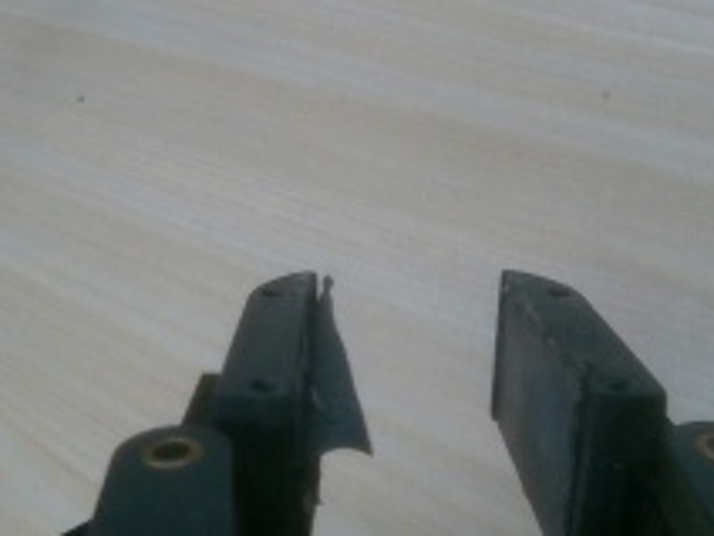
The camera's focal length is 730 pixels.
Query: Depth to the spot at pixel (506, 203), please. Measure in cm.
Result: It's about 18.7 cm away.
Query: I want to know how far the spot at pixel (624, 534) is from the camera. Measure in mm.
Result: It's 75 mm away.
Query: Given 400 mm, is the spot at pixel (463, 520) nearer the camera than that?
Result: Yes.
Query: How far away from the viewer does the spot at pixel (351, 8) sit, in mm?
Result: The depth is 227 mm.
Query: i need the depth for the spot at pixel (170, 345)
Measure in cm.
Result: I'd estimate 19.6 cm.
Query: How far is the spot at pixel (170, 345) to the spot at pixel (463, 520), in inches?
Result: Somewhere around 3.5 in.
